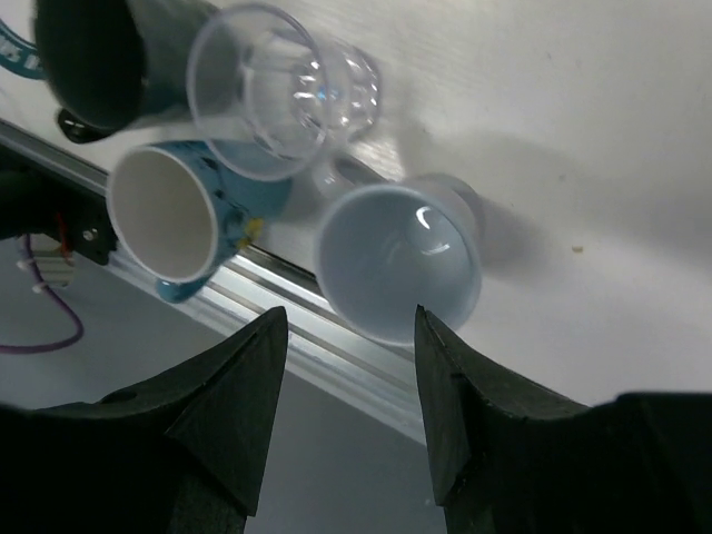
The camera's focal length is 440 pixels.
If the picture stays fixed, which way must the frame move to put the light-blue cup at <184, 214> in the centre, right or left?
Answer: Left.
Drag the light-blue cup at <184, 214> horizontally toward the nearest side edge of the frame. Which of its sides is at the front, left or right?
Answer: Left.
